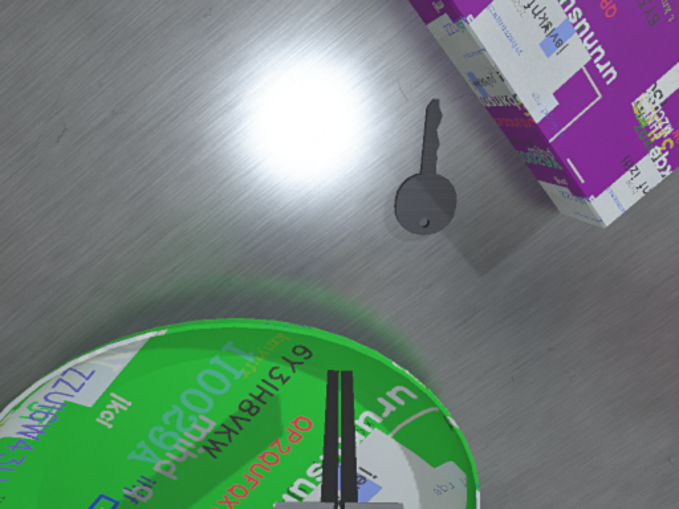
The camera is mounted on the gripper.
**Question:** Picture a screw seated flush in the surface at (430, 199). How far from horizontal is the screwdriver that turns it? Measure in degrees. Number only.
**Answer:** 90

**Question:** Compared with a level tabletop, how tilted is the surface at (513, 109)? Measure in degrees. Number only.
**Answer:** 89

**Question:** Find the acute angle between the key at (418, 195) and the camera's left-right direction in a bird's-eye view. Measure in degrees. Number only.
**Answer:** 83

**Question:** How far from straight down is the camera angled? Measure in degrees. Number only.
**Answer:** 20

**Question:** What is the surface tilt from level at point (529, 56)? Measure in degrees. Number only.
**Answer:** 0

